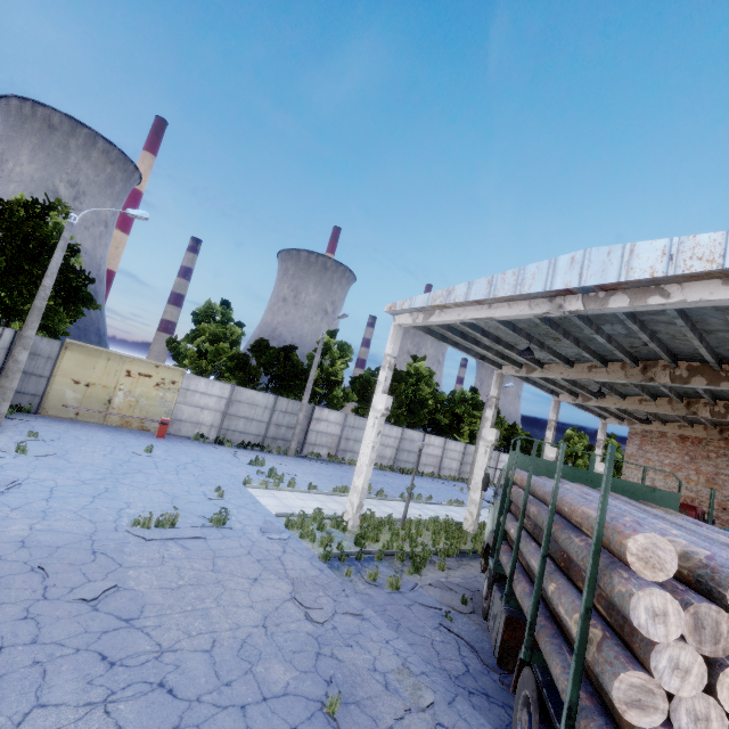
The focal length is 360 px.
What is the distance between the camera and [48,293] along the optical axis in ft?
48.1

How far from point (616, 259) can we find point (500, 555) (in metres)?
6.65

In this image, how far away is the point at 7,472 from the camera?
33.1ft

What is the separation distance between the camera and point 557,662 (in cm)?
363

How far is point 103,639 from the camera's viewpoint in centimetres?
515

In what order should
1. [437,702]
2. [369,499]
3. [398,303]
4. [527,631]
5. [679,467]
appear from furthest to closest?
[679,467], [369,499], [398,303], [437,702], [527,631]

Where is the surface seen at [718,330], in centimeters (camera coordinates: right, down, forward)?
(932, -89, 960)

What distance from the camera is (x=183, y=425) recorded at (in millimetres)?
21797

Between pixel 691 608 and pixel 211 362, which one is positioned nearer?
pixel 691 608

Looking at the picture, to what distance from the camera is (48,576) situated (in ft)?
20.2

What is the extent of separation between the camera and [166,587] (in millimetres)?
6746

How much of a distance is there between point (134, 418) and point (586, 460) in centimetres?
6050

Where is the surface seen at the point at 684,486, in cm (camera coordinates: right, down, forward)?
(1912, 733, 2181)

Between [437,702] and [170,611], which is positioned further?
[170,611]

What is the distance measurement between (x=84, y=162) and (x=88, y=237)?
46.2 feet

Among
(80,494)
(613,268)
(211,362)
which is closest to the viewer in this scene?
(613,268)

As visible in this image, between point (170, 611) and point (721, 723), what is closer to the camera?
point (721, 723)

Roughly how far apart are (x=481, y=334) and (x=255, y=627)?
11125 mm

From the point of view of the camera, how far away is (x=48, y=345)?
18.1 m

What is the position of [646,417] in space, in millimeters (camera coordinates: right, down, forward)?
(17680, 3322, 22859)

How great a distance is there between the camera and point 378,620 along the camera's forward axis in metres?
7.47

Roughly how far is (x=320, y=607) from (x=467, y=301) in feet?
28.4

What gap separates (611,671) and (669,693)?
37cm
